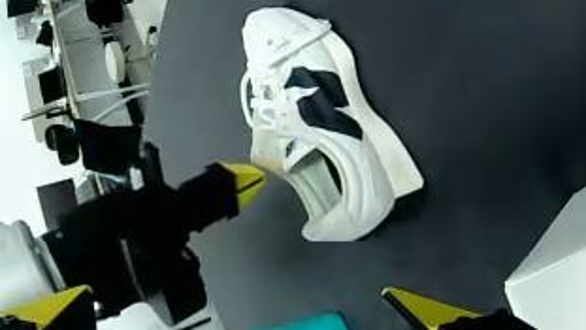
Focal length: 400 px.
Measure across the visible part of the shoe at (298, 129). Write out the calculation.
Physical size: about 13.0 cm
Edges: (251, 157), (362, 93)
Size in pixels = sqrt((362 - 251)^2 + (157 - 93)^2) = 128 px
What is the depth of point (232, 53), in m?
0.62
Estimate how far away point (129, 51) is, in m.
3.75
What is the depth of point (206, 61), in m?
0.71
